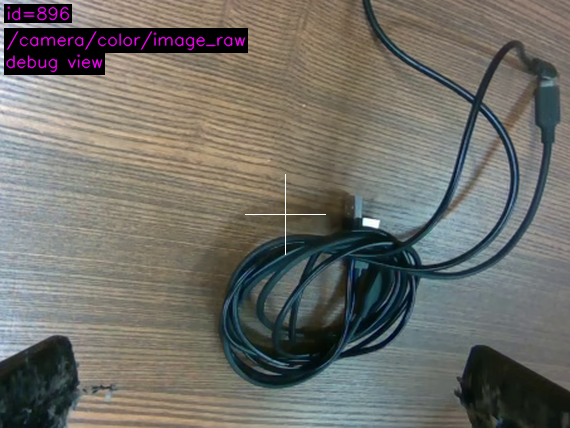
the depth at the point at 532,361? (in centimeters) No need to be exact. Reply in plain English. In this image, the depth of the point at 532,361 is roughly 31 cm.
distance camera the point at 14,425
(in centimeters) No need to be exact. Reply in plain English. The distance from the camera to the point at 14,425 is 7 cm.
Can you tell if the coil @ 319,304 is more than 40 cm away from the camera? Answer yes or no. no
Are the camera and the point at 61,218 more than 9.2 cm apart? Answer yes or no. yes
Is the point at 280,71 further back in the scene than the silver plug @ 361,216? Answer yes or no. no
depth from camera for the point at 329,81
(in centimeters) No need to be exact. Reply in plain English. The estimated depth of the point at 329,81 from the camera is 21 cm.
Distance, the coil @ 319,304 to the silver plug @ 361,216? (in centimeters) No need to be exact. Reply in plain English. Taking depth into account, the coil @ 319,304 and the silver plug @ 361,216 are 6 cm apart.
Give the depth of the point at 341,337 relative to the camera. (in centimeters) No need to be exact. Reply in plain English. Looking through the camera, the point at 341,337 is about 23 cm away.
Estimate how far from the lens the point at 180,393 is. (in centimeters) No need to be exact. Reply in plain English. The photo places the point at 180,393 at a depth of 23 cm.
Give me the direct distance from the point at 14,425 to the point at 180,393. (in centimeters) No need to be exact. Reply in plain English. The actual distance between the point at 14,425 and the point at 180,393 is close to 17 cm.
